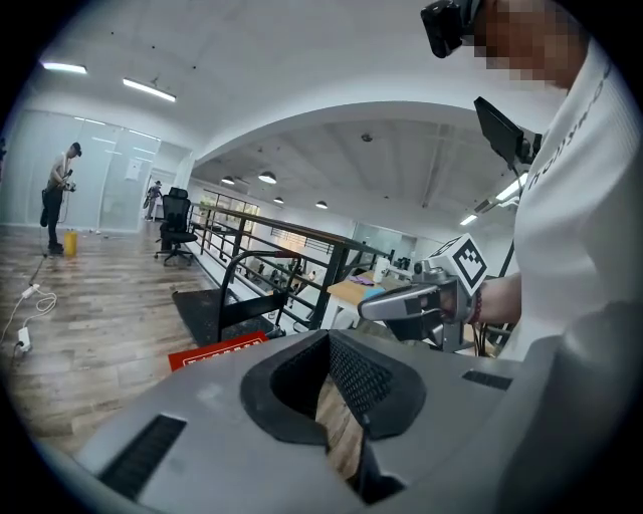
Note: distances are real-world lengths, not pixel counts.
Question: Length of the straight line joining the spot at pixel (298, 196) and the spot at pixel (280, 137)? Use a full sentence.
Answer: Going straight from the spot at pixel (298, 196) to the spot at pixel (280, 137) covers 3841 millimeters.

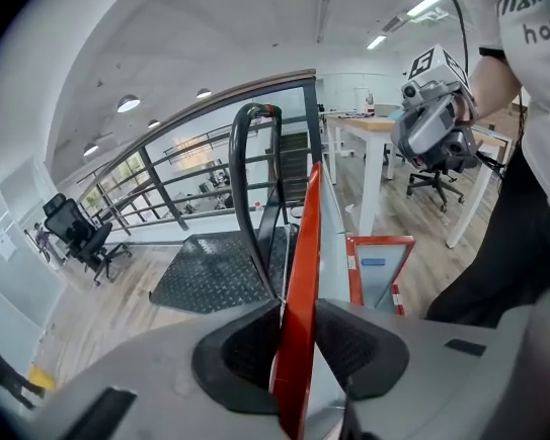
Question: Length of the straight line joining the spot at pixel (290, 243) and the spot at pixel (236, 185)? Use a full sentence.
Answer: Going straight from the spot at pixel (290, 243) to the spot at pixel (236, 185) covers 665 millimeters.

